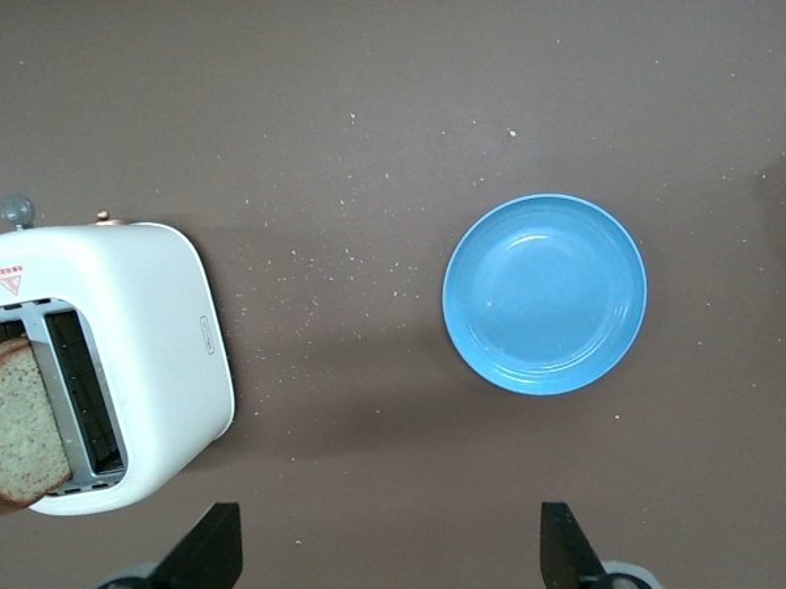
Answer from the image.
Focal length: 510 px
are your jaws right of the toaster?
Yes

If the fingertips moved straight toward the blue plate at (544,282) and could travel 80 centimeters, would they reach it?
Yes

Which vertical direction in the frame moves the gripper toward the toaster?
up

